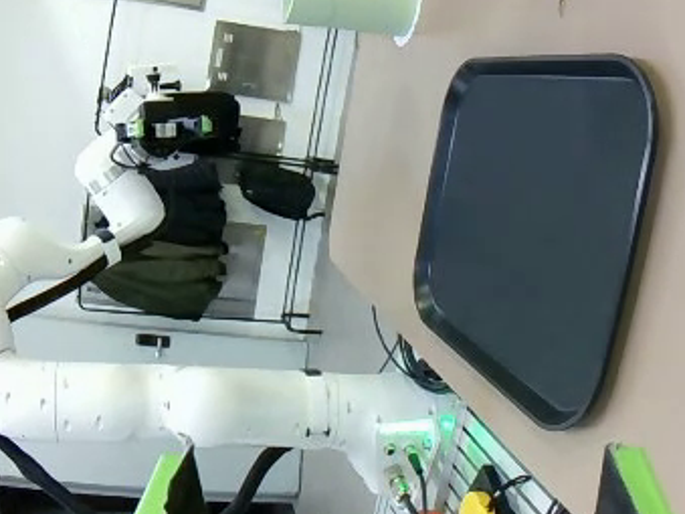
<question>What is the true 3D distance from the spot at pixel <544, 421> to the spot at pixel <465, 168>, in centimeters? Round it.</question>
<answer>about 29 centimeters</answer>
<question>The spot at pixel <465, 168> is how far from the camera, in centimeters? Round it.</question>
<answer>about 70 centimeters</answer>
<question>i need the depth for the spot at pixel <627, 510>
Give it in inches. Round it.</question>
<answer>about 5 inches</answer>
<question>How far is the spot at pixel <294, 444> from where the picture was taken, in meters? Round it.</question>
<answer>about 0.98 meters</answer>
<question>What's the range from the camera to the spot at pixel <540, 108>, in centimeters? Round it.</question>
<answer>about 57 centimeters</answer>
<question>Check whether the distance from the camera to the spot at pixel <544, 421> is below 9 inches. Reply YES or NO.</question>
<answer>NO</answer>
